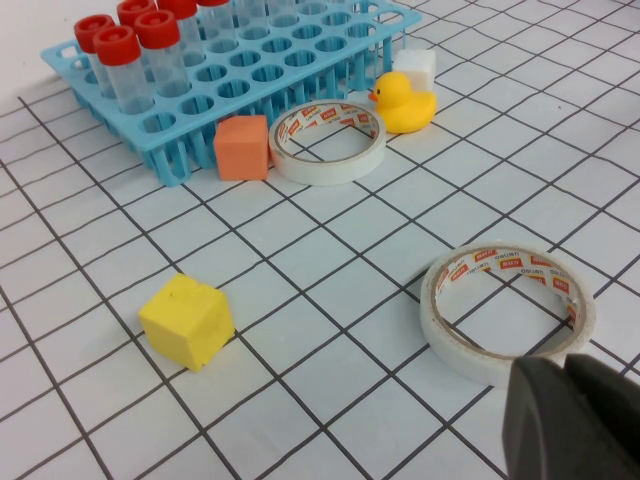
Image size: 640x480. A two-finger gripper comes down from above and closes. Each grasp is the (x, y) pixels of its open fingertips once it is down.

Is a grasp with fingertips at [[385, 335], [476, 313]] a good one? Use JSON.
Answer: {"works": true}

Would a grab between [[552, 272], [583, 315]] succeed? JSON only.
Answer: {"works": false, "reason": "too_narrow"}

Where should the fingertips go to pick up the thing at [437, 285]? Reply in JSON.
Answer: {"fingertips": [[404, 288], [461, 301]]}

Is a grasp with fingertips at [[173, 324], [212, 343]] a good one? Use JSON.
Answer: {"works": false, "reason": "too_narrow"}

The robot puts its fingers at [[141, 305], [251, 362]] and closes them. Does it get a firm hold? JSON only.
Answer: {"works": true}

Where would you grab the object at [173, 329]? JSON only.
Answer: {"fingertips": [[143, 380], [237, 293]]}

